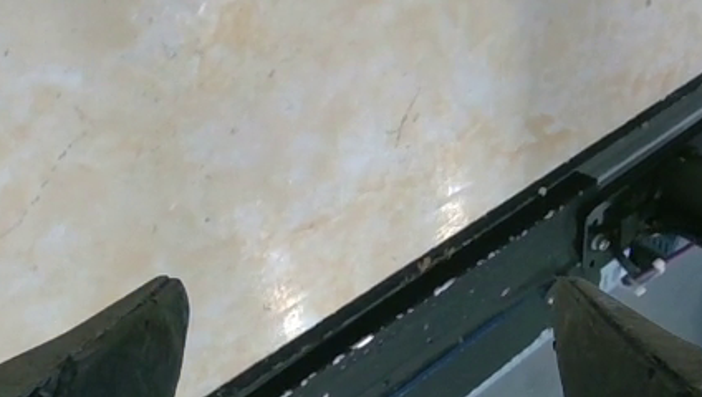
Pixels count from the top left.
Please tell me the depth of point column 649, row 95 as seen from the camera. It's about 19.5 inches away.
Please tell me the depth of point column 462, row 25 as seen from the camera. It's about 13.9 inches away.
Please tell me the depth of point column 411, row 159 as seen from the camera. It's about 14.8 inches away.
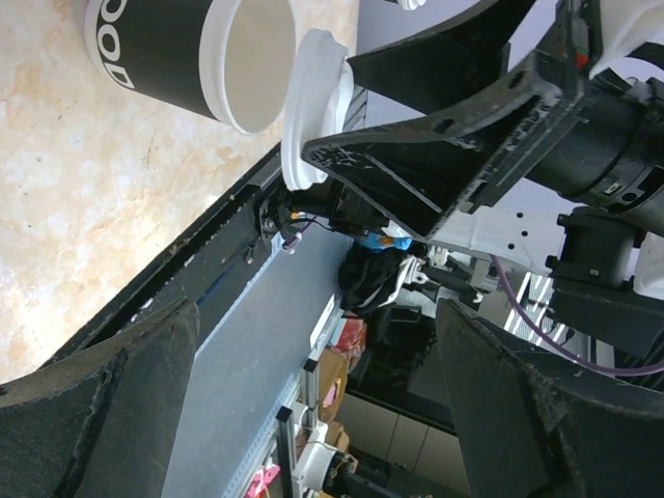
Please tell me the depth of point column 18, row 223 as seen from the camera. It's about 10.3 inches away.
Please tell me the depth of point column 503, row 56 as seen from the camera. It's about 9.7 inches away.
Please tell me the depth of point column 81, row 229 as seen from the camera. It's about 12.2 inches away.
